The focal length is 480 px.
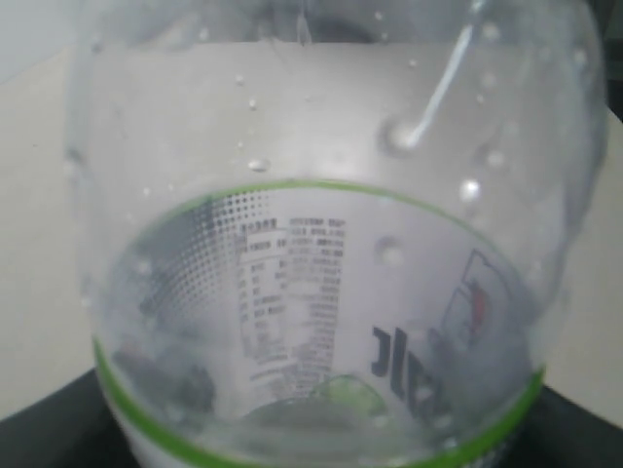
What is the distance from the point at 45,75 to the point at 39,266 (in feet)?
1.27

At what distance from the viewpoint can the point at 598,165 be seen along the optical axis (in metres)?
0.39

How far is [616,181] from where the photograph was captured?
0.38m

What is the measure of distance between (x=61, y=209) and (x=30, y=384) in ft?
0.52

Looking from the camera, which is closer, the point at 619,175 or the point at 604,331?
the point at 604,331

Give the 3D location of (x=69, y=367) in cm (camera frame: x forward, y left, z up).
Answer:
(24.5, 12.2, -7.8)

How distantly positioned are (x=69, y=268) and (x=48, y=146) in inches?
7.42

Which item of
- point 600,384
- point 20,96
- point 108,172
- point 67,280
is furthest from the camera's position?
point 20,96

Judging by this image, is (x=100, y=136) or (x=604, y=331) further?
(x=100, y=136)

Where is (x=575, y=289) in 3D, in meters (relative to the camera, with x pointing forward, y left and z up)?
(0.283, -0.156, -0.045)

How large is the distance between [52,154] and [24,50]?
24.6cm

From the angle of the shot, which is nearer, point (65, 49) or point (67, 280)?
point (67, 280)

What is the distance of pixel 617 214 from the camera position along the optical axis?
0.34 m

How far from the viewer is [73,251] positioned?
322 mm

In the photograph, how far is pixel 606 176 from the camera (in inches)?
15.01

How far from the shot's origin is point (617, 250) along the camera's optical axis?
310 millimetres

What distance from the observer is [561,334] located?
256 mm

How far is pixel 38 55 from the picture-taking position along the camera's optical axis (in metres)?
0.62

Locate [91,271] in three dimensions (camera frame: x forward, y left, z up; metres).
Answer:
(0.306, 0.139, -0.038)

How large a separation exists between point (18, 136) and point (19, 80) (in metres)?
0.17

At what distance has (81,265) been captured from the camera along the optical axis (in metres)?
0.31

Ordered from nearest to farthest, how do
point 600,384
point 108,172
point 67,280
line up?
point 600,384, point 67,280, point 108,172
